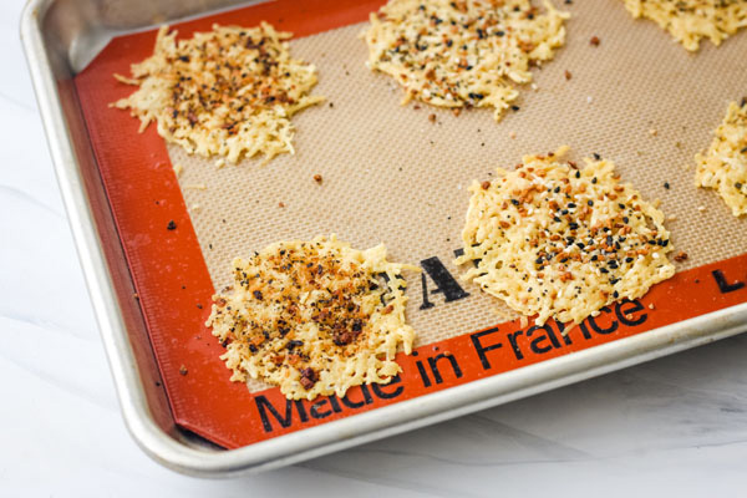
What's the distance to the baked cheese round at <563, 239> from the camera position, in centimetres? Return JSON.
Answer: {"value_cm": 41.5}
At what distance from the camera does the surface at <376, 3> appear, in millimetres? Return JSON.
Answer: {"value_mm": 479}
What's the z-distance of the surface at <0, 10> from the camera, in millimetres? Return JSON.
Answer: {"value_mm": 494}
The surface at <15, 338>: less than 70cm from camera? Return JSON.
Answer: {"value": true}
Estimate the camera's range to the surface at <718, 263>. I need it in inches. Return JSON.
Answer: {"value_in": 16.3}
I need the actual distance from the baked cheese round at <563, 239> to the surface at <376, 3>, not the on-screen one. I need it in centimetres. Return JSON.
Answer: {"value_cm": 13.3}
